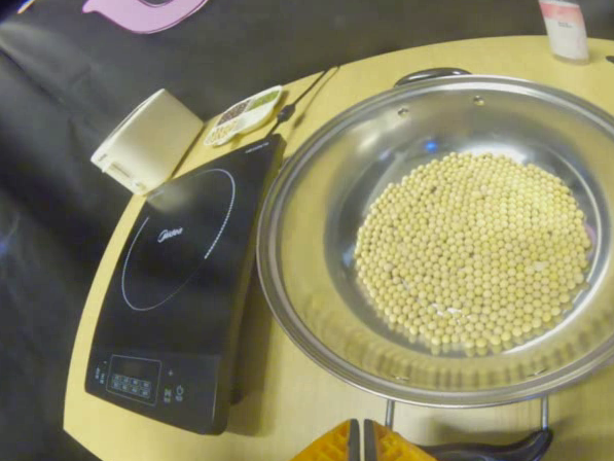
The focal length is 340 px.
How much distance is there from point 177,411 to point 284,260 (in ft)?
0.535

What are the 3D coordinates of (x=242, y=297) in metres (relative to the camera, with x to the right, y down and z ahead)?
(-0.054, 0.060, 0.261)

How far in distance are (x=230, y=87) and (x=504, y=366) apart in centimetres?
74.4

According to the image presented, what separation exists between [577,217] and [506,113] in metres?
0.113

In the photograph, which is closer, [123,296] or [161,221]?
[123,296]

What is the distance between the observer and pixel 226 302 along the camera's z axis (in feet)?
0.843

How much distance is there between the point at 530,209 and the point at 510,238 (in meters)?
0.033

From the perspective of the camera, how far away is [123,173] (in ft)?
1.848

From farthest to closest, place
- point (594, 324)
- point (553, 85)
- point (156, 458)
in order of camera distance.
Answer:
point (553, 85)
point (156, 458)
point (594, 324)

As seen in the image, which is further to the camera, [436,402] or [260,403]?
[260,403]

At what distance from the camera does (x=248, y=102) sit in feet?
2.105

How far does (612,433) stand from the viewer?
9.6cm

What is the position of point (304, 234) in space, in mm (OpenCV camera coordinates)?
(-2, 3, 259)

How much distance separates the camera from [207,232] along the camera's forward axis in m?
0.328

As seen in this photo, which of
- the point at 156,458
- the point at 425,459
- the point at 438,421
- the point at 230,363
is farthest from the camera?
the point at 156,458

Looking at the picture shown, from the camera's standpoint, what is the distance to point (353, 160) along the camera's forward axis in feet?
0.933

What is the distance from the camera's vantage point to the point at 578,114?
0.171m

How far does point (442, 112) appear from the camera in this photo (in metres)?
0.259

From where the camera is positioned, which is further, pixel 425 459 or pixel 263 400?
pixel 263 400

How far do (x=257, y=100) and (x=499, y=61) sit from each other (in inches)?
17.55

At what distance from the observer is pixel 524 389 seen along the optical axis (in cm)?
11.6

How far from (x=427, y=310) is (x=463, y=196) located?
112mm

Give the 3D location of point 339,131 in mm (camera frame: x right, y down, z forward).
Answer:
(25, -99, 277)
